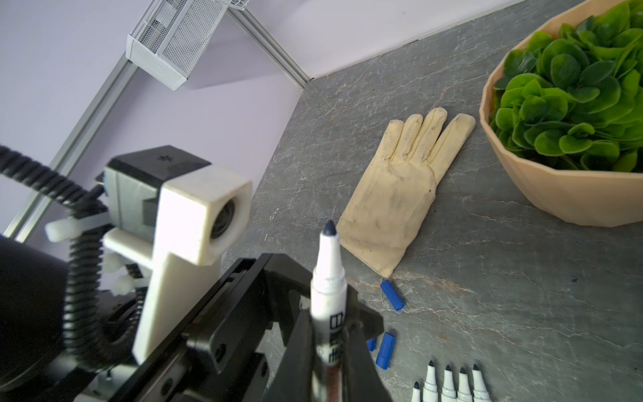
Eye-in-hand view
Q: Does the point at (552,300) appear deeper in the image than the point at (362,170)?
A: No
Q: Estimate how far from the lens the point at (69,154) is. Measure in inches. Answer in a sentence.
A: I'd estimate 18 inches.
Q: What depth does the camera see the point at (133,156) at in inches? Answer in a sentence.
A: It's roughly 3 inches from the lens.
Q: The point at (520,163) and the point at (362,170): distance in inches? Tell me briefly.
A: About 11 inches apart.
Q: Check whether the point at (530,170) lies at a greater depth than the point at (532,336).
A: No
Q: Distance from the point at (530,170) to the point at (552,300) in inches? Tell me briefly.
A: Around 5 inches.
Q: How far is the point at (532,336) away from the point at (69,154) in inches? Tell me briefly.
A: Just about 31 inches.
